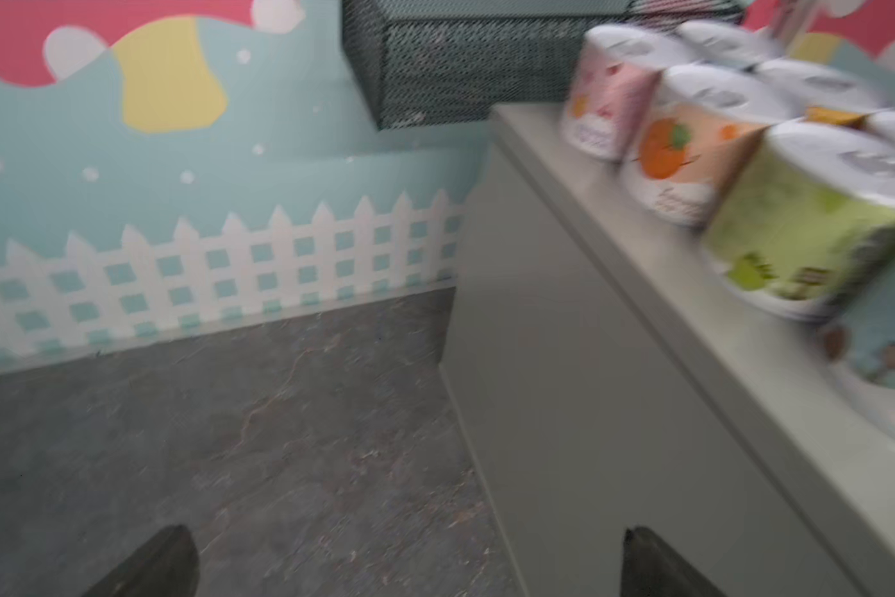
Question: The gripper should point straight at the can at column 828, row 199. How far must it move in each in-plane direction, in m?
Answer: 0.184 m right and 0.044 m up in the gripper frame.

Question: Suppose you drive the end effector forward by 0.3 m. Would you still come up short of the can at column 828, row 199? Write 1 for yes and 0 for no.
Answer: 0

